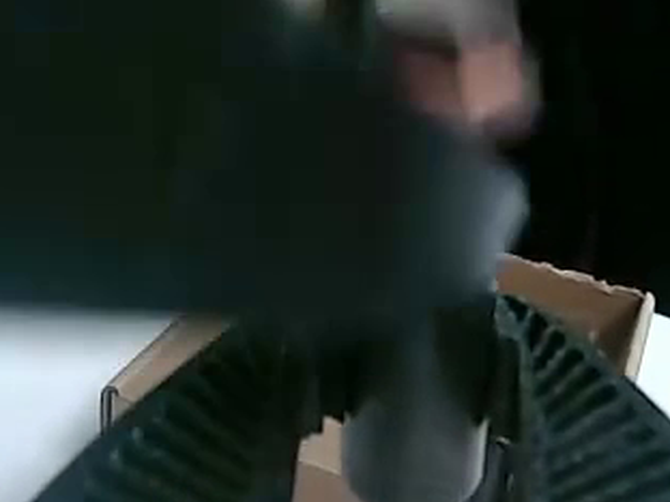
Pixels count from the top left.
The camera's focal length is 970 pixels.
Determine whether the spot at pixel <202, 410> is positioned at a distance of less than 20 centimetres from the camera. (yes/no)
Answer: Yes.
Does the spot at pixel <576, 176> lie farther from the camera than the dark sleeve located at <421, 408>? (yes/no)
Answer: Yes.
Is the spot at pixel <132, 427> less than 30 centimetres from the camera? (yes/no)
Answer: Yes.
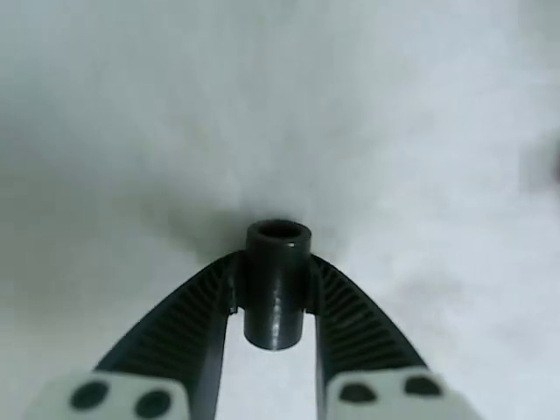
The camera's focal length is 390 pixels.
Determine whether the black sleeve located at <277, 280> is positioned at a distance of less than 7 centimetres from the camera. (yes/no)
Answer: No.
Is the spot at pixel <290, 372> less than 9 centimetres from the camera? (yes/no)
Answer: No.
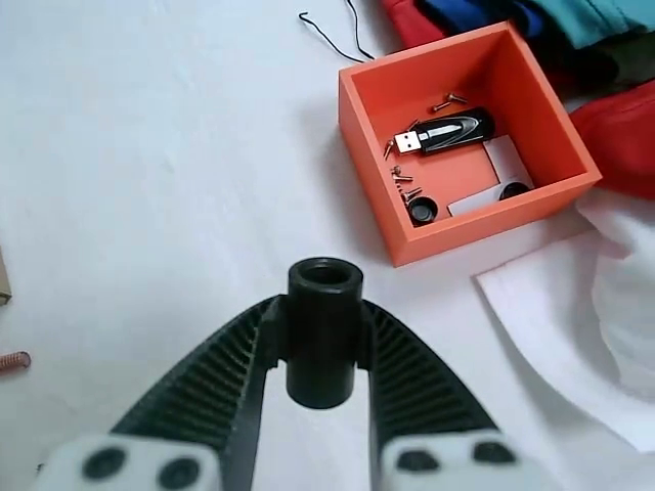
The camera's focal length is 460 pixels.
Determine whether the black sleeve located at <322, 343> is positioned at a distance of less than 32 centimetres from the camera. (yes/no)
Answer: Yes.
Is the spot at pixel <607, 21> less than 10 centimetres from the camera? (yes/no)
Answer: No.
